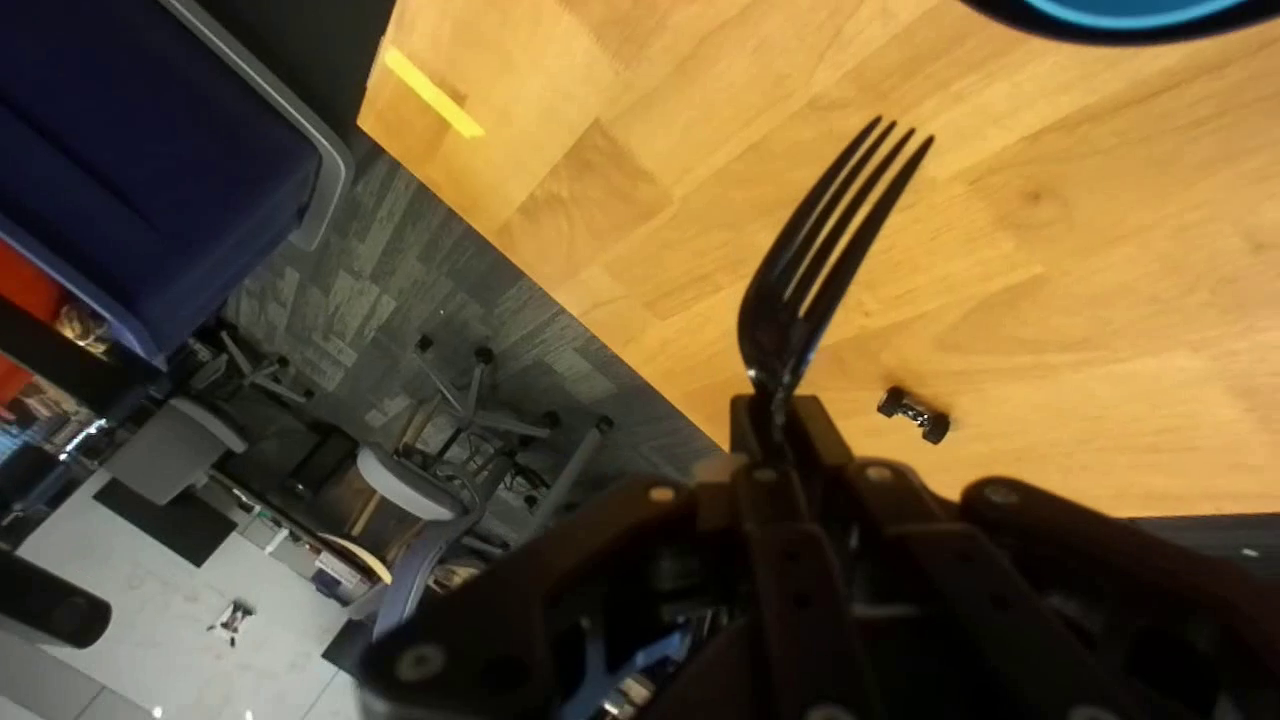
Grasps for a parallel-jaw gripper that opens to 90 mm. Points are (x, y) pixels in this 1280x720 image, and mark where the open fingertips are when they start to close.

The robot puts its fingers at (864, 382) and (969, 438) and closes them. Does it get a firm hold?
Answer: Yes

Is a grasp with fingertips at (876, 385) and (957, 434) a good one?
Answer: Yes

